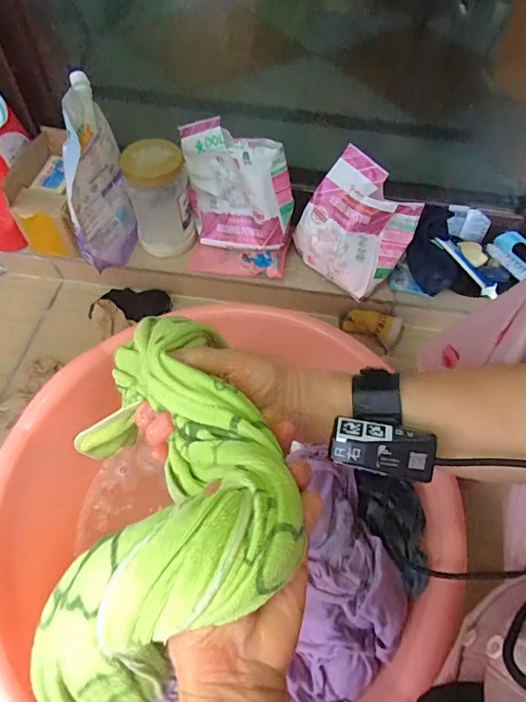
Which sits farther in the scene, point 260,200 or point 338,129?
point 338,129

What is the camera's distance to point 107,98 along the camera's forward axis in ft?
3.634

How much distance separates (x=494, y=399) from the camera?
12.58 inches

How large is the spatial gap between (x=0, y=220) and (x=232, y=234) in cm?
38.0

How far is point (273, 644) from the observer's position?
0.832ft

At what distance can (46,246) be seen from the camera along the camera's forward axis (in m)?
0.810

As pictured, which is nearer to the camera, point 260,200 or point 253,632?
point 253,632

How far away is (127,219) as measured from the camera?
31.60 inches

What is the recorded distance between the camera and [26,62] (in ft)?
2.344

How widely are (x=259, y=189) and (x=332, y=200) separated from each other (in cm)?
12.6

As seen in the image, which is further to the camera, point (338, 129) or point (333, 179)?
point (338, 129)

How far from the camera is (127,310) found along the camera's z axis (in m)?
0.817

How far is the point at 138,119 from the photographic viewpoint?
1.141m

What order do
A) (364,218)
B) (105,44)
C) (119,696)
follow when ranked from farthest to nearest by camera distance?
(105,44)
(364,218)
(119,696)

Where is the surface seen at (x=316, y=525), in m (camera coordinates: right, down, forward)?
(0.056, 0.178, 0.485)

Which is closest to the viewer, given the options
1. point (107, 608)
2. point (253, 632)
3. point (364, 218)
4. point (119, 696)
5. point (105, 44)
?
point (107, 608)

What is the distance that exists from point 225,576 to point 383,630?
30.0cm

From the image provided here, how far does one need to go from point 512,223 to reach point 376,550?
0.623m

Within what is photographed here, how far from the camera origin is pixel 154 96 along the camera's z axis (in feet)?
3.603

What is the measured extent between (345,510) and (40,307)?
64.7 cm

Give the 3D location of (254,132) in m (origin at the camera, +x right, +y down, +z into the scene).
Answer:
(-0.021, -0.578, 1.193)

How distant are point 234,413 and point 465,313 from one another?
23.67 inches

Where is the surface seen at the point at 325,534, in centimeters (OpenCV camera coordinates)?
(6.5, 18.6, 48.2)
